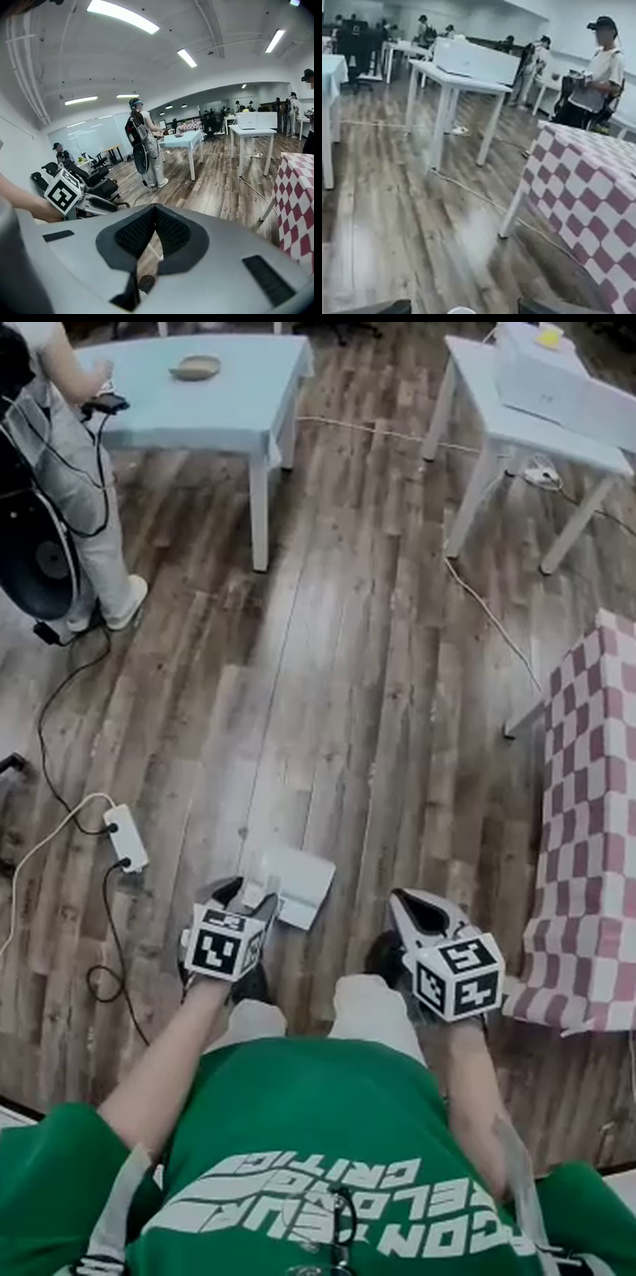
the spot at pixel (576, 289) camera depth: 3.7 feet
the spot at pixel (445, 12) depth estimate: 17.4 feet
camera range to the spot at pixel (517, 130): 11.3 feet
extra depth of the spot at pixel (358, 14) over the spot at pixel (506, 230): 11.2 feet
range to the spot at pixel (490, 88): 5.7 feet
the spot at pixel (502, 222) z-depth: 4.9 feet
